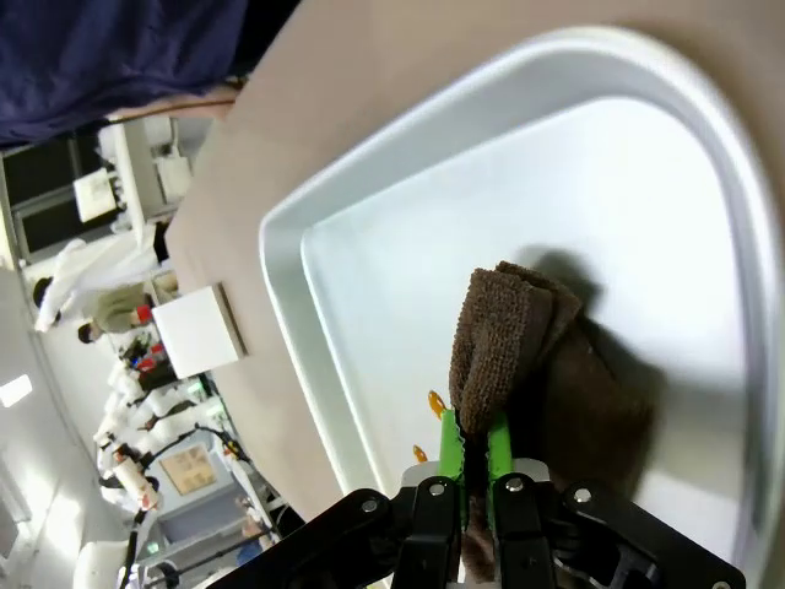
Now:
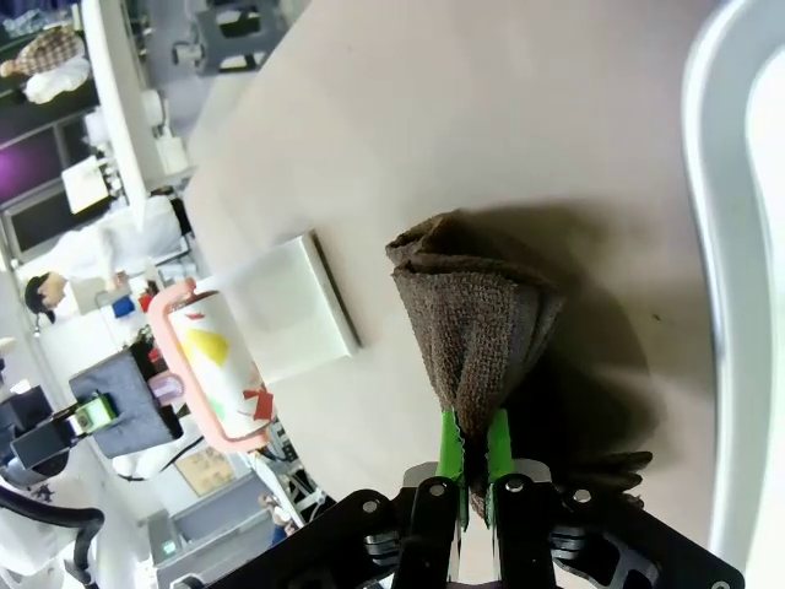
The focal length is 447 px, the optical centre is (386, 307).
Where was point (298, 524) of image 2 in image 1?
[267, 524]
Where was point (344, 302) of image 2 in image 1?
[236, 326]
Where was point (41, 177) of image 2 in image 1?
[52, 182]
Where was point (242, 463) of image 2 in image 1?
[222, 466]
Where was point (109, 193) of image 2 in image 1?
[117, 205]
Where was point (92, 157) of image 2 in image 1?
[103, 169]
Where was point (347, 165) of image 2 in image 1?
[225, 251]
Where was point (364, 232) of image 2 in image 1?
[235, 288]
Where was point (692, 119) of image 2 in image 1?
[264, 268]
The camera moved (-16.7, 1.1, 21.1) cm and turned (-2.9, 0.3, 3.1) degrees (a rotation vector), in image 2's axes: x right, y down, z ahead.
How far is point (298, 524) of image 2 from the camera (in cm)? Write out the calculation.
Match in image 1: (267, 524)
Lens distortion: too large to triangulate
Estimated depth ≈ 215.1 cm
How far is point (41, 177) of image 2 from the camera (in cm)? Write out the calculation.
Match in image 1: (52, 182)
Lens distortion: too large to triangulate
Estimated depth ≈ 426.4 cm
